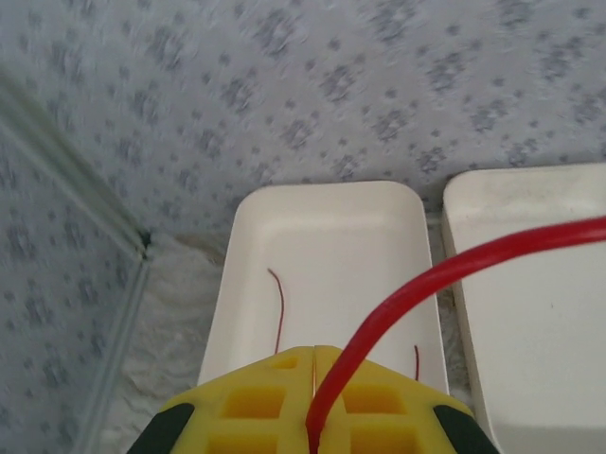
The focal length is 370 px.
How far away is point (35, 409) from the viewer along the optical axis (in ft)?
1.449

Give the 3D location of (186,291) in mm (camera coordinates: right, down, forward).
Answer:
(-181, 96, 553)

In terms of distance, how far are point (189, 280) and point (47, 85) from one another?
12.05 inches

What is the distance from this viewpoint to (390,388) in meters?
0.070

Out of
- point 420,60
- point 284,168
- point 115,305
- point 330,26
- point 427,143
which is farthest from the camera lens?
point 115,305

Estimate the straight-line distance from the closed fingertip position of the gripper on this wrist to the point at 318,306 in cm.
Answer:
41.4

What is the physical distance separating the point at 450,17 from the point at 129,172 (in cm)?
45.1

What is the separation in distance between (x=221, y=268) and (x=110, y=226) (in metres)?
0.194

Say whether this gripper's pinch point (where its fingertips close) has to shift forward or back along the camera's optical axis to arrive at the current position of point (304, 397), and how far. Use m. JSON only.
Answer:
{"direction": "back", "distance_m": 0.027}

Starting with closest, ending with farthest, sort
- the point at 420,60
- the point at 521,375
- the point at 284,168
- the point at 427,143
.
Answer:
the point at 420,60 → the point at 521,375 → the point at 427,143 → the point at 284,168

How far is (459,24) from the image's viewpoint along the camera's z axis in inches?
13.97

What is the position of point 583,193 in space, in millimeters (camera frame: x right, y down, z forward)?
(384, -48, 510)

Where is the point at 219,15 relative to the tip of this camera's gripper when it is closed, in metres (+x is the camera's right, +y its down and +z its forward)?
(-0.086, -0.239, 0.261)

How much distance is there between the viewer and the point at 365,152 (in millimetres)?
492

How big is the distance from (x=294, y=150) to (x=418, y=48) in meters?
0.193

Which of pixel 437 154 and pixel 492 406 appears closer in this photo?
pixel 492 406

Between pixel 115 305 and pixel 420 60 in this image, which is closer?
pixel 420 60

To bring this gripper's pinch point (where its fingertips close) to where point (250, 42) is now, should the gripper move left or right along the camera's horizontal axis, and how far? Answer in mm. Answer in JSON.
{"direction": "left", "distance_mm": 59}

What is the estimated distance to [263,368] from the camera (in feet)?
0.253

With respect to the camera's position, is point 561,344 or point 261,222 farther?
point 261,222

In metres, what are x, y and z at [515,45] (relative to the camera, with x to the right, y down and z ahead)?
(0.210, -0.184, 0.371)

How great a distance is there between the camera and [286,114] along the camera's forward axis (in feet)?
1.465

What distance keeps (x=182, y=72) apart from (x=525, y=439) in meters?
0.532

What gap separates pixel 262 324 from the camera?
0.497 meters

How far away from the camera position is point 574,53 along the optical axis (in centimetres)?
37.6

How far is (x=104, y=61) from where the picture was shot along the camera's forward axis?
1.297 feet

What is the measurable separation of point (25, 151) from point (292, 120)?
329 mm
